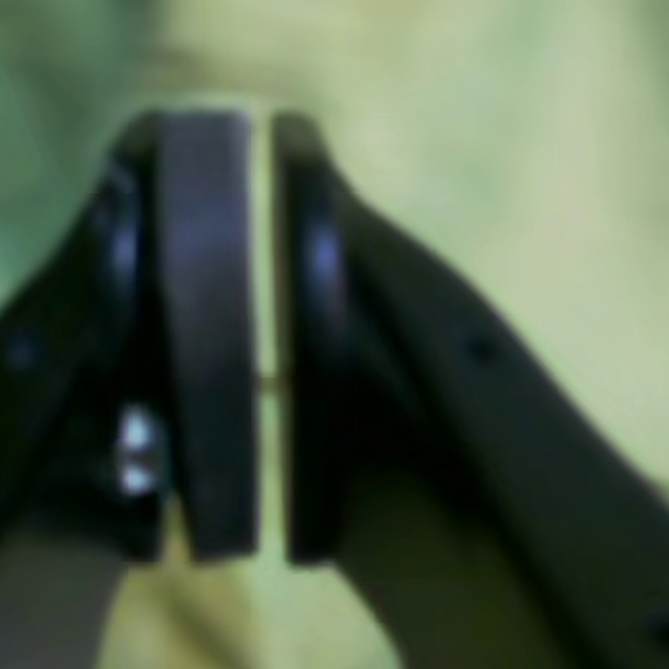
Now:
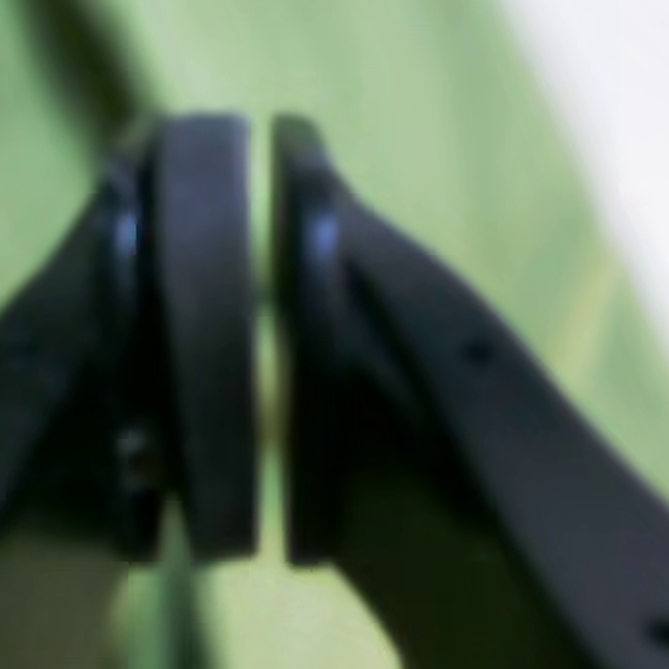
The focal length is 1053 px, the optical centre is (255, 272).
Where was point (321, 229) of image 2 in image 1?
on the gripper
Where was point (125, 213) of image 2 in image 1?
on the gripper
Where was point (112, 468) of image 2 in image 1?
on the gripper
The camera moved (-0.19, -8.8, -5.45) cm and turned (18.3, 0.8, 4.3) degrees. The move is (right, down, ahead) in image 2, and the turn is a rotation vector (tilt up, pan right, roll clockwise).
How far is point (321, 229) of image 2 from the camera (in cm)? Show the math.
Same point in image 1: it moves with the camera, so can't triangulate
Estimated depth ≈ 9.2 cm
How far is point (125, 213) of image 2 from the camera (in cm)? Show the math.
Same point in image 1: it moves with the camera, so can't triangulate
Estimated depth ≈ 9.6 cm
